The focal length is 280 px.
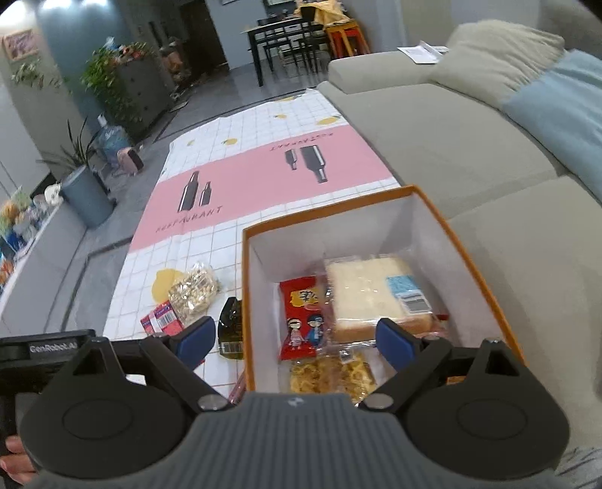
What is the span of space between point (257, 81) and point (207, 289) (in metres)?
3.64

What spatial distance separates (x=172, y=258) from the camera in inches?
19.11

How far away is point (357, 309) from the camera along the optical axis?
0.901 ft

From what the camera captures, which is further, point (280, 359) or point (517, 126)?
point (517, 126)

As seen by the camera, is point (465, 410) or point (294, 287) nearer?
point (465, 410)

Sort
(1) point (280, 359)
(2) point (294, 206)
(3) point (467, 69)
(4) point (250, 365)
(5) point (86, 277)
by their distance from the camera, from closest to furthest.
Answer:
(4) point (250, 365), (1) point (280, 359), (2) point (294, 206), (3) point (467, 69), (5) point (86, 277)

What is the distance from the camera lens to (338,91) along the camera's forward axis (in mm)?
926

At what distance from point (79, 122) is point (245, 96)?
1795mm

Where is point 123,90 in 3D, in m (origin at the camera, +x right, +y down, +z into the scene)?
(-1.869, -1.774, 2.220)

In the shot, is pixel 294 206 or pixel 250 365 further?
pixel 294 206

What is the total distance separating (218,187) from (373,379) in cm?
52.1

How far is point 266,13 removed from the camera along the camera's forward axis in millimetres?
3523

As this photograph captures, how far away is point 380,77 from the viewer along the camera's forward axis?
892 millimetres

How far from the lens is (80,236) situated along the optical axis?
1.55 m

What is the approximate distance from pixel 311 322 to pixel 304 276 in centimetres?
7.4

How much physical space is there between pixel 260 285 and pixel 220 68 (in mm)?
5698

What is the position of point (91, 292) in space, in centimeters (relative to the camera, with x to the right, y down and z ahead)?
(-104.1, 18.6, 115.0)

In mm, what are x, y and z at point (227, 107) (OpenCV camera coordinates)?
(-724, -1531, 2573)

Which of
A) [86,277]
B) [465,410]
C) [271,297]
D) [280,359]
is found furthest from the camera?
[86,277]

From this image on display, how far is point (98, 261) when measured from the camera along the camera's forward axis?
1.30m

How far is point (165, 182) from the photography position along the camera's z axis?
2.392 feet

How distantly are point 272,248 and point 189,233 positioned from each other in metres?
0.27

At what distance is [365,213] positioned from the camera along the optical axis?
1.007ft
